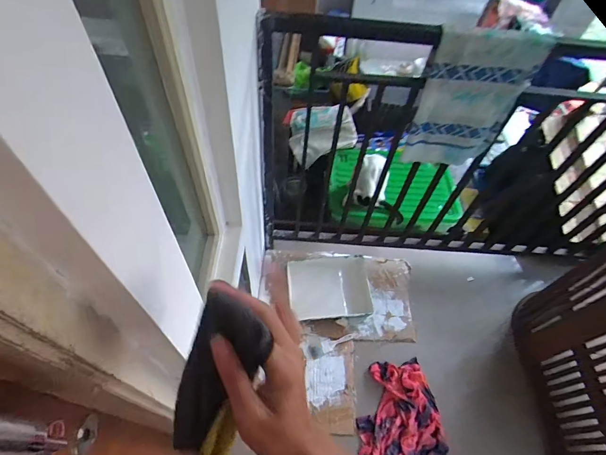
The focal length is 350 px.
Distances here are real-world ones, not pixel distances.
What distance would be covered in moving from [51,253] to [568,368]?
1.526m

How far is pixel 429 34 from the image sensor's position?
84.6 centimetres

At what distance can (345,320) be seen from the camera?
58.45 inches

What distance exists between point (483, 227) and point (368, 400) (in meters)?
0.953

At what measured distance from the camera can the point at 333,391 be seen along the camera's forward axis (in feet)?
4.351

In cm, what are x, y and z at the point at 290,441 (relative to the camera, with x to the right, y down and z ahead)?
(-1.0, 16.2, 26.3)

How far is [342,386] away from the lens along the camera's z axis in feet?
4.404

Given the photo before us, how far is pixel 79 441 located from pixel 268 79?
2.785 ft

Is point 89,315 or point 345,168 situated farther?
point 345,168

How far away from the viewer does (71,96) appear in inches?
9.99

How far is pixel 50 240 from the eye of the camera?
0.244 meters

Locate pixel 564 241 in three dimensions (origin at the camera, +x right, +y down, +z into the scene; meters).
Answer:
(1.232, 0.068, 1.638)

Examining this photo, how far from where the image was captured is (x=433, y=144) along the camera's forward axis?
107.6 cm

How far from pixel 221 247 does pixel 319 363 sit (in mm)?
756

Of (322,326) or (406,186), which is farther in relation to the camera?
(322,326)

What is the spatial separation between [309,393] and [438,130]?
1.035 m

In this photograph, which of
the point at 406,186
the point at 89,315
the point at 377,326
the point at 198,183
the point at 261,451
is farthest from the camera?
the point at 377,326

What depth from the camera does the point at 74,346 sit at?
0.282 m

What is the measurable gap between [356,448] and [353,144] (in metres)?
1.430

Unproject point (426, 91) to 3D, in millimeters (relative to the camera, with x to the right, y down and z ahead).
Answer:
(324, -354, 909)

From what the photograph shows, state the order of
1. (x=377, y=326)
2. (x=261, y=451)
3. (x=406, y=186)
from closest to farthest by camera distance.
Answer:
(x=261, y=451), (x=406, y=186), (x=377, y=326)

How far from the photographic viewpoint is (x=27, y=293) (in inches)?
8.97

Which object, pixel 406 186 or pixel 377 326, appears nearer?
pixel 406 186
